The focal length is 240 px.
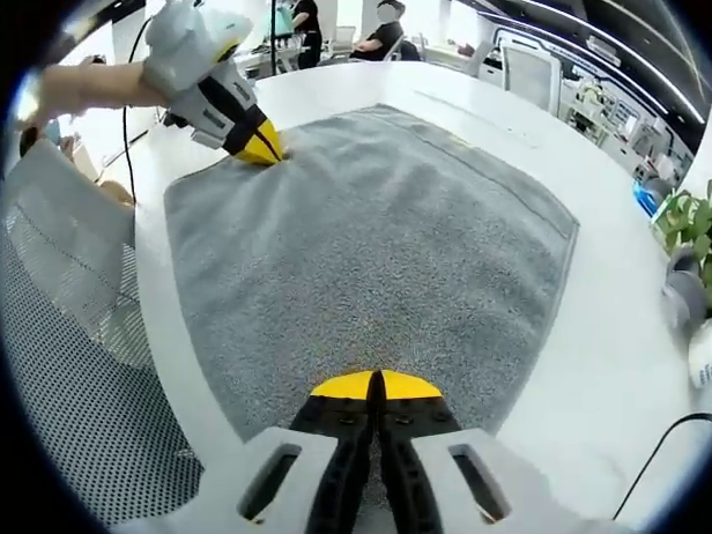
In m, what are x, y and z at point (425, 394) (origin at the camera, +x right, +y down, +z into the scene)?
(0.027, 0.050, 0.084)

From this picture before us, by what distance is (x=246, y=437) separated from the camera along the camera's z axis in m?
0.10

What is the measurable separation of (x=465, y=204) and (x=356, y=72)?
64.4 cm

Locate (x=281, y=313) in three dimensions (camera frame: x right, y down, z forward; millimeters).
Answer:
(-44, 28, 139)

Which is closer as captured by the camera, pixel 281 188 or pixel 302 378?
pixel 302 378

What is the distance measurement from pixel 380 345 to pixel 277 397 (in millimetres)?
64

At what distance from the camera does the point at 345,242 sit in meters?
0.17

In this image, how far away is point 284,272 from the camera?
6.11 inches

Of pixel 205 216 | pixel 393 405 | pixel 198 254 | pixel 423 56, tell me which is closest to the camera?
pixel 393 405

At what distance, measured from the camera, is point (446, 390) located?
0.374ft

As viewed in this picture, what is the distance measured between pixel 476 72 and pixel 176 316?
247.2cm

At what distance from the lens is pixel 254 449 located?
0.05 meters

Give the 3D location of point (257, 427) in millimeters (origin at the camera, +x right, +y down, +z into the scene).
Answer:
(-54, 85, 102)

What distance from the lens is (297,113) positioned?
0.33 m

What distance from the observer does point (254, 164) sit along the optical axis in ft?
0.76

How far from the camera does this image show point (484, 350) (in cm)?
12.5

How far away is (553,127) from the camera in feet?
1.45

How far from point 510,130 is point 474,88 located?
384 millimetres

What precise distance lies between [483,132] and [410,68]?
626 mm

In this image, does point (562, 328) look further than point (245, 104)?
No

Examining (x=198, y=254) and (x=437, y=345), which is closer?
(x=437, y=345)

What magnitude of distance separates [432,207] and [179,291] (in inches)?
8.37

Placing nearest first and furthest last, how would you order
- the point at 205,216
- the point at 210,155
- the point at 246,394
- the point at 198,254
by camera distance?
the point at 246,394 → the point at 198,254 → the point at 205,216 → the point at 210,155
